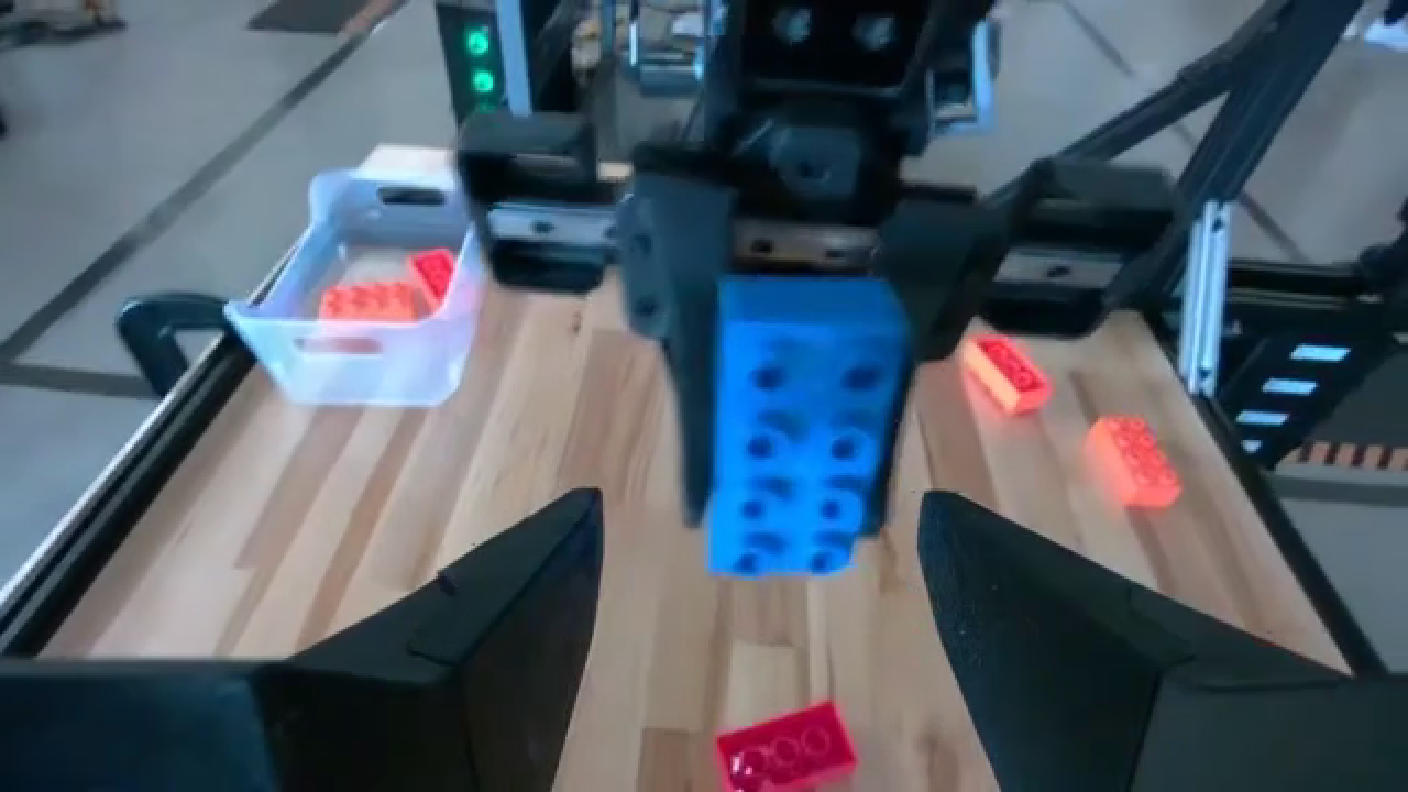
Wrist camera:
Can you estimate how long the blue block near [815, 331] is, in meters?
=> Roughly 0.061 m.
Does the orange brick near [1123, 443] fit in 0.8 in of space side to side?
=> nope
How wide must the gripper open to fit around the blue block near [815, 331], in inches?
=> It measures about 1.2 in.
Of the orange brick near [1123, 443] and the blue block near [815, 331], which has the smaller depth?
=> The closer one is the blue block.
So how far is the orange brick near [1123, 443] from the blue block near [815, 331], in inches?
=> About 18.4 in apart.
